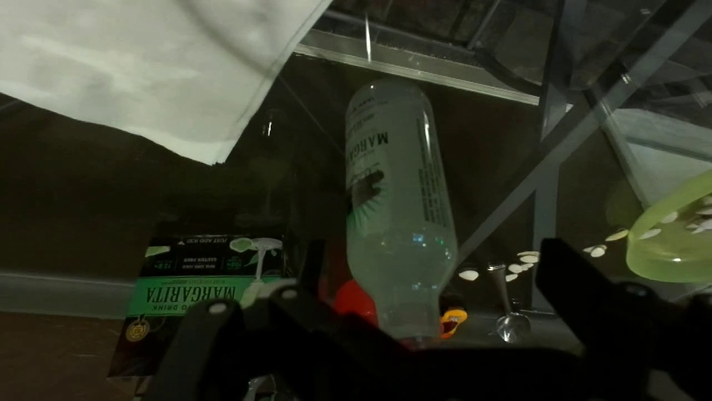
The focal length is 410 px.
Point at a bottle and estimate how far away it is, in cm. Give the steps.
Location: (398, 184)
Edges: (350, 211), (451, 209)
Apparent span = √((451 − 350)² + (211 − 209)²) = 101 px
Real span ≈ 4.4 cm
Distance from the camera = focal length × real span / apparent span = 410 × 4.4 / 101 = 17.9 cm
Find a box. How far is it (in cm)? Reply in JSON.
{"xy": [183, 292], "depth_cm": 30.2}
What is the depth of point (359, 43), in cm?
21.3
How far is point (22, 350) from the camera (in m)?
0.47
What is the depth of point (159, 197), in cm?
32.0
